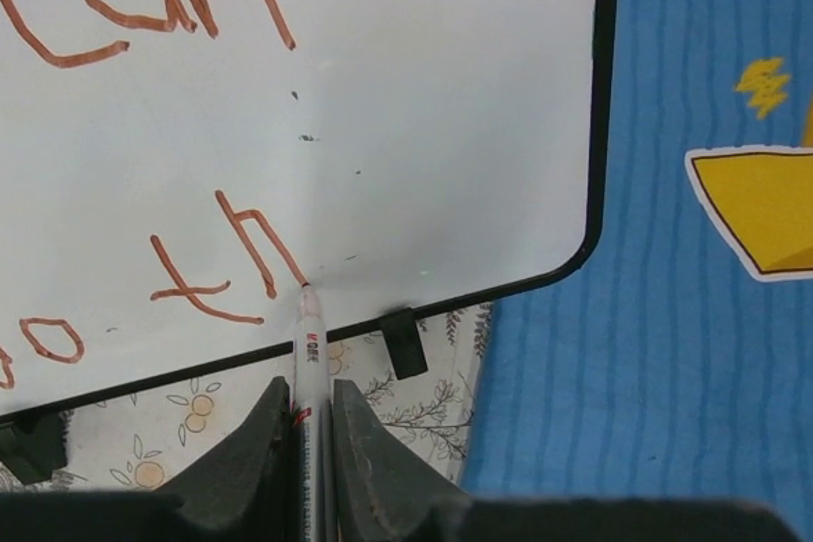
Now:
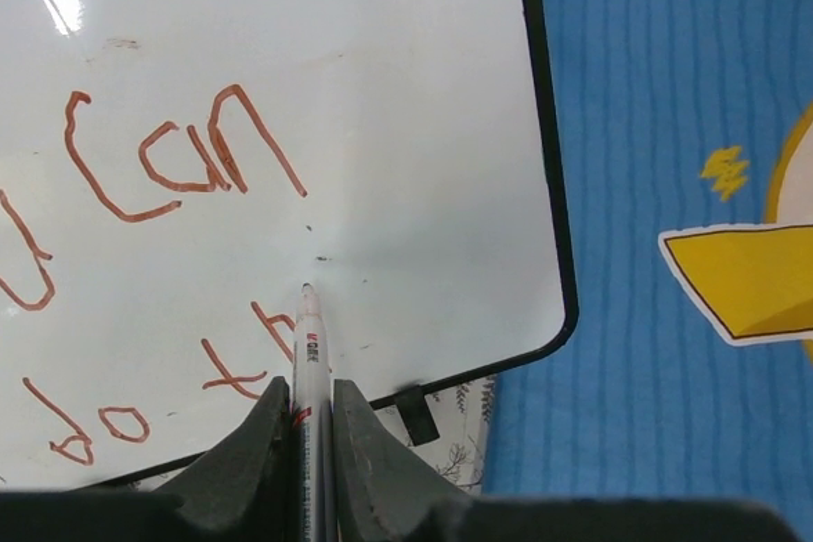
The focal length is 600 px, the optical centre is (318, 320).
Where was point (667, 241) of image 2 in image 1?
[694, 161]
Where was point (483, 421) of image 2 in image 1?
[475, 354]
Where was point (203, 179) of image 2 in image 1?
[160, 11]
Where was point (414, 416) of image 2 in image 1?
[401, 343]
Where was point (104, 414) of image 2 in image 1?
[27, 326]
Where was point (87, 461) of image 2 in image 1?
[7, 383]
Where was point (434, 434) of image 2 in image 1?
[422, 367]
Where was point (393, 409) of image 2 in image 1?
[377, 336]
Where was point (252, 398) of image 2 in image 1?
[210, 315]
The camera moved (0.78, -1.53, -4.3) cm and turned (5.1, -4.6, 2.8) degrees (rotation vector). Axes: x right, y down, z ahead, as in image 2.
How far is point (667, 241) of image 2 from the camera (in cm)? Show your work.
Match in image 1: (694, 161)
Lens distortion: small
Corrected for the turn = (694, 161) rotated by (-5.1, 4.6, -2.8) degrees = (748, 190)
Disparity in x = 748 − 667 = 81 px
Pixels from centre = 748 − 318 = 430 px
Depth = (focal length × move right − pixels from centre × move ahead) ÷ disparity = (600 × 0.78 − 430 × (-4.3)) ÷ 81 = (468 − (-1849)) ÷ 81 = 2317 ÷ 81 = 28.6 cm
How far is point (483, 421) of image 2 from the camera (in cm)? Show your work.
Match in image 1: (475, 354)
Lens distortion: small
Corrected for the turn = (475, 354) rotated by (-5.1, 4.6, -2.8) degrees = (532, 400)
Disparity in x = 532 − 483 = 49 px
Pixels from centre = 532 − 318 = 214 px
Depth = (focal length × move right − pixels from centre × move ahead) ÷ disparity = (600 × 0.78 − 214 × (-4.3)) ÷ 49 = (468 − (-920.2)) ÷ 49 = 1388.2 ÷ 49 = 28.3 cm
